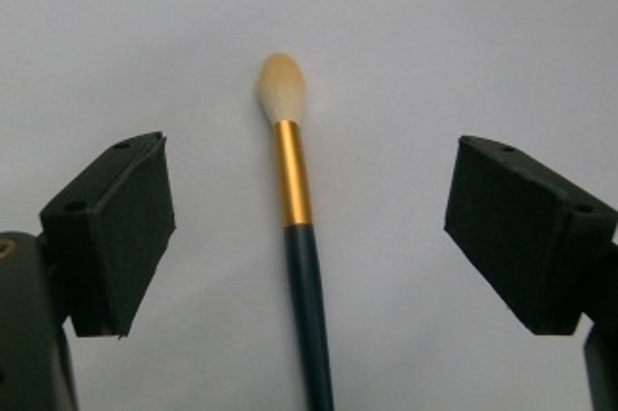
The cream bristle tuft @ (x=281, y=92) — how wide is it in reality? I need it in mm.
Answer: 20 mm
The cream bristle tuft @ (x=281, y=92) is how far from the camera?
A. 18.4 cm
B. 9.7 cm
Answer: A.
